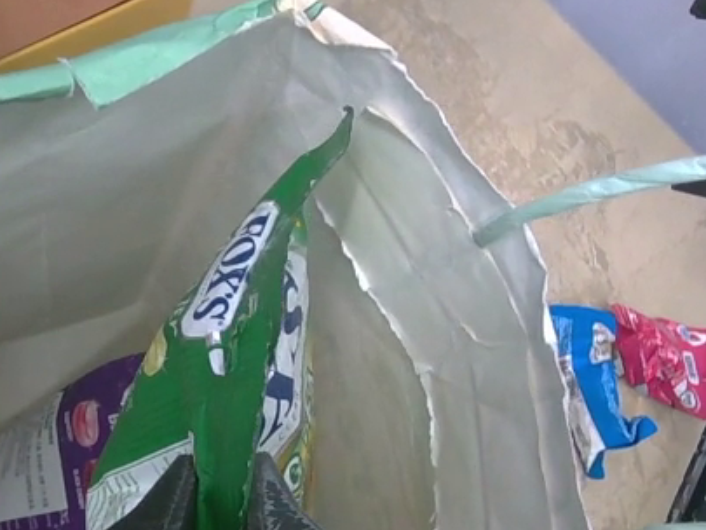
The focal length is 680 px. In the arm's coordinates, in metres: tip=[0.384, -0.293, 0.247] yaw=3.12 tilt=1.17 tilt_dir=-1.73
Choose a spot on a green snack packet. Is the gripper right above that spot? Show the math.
Green snack packet: pixel (196, 401)
Where the gripper would land: (224, 468)
Offset right in the picture ≈ -0.010 m
Offset up in the picture ≈ 0.010 m
Picture right, in the arm's axes = (cos(yaw), sin(yaw)) = (cos(3.12), sin(3.12)) = (-1.000, 0.022)
Picture up, in the arm's axes = (-sin(yaw), cos(yaw)) = (-0.022, -1.000)
Move = offset right · picture right + offset up · picture up = -0.010 · (-1.000, 0.022) + 0.010 · (-0.022, -1.000) = (0.010, -0.010) m
Target = tip + move = (0.384, -0.293) + (0.010, -0.010) = (0.394, -0.303) m
Length of the move = √(0.010² + (-0.010)²) = 0.014 m
Lined up (within 0.02 m)? 0.014 < 0.02, so yes
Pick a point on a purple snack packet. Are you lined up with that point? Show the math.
Purple snack packet: pixel (18, 487)
Where the gripper would land: (224, 468)
Offset right in the picture ≈ -0.044 m
Offset up in the picture ≈ 0.011 m (measured parallel to the ground, though from here the point appears below the landing spot)
Picture right, in the arm's axes = (cos(yaw), sin(yaw)) = (cos(3.12), sin(3.12)) = (-1.000, 0.022)
Picture up, in the arm's axes = (-sin(yaw), cos(yaw)) = (-0.022, -1.000)
Move = offset right · picture right + offset up · picture up = -0.044 · (-1.000, 0.022) + 0.011 · (-0.022, -1.000) = (0.044, -0.012) m
Target = tip + move = (0.384, -0.293) + (0.044, -0.012) = (0.428, -0.305) m
Length of the move = √(0.044² + (-0.012)²) = 0.046 m
Lined up (within 0.02 m)? 0.046 ≥ 0.02, so no
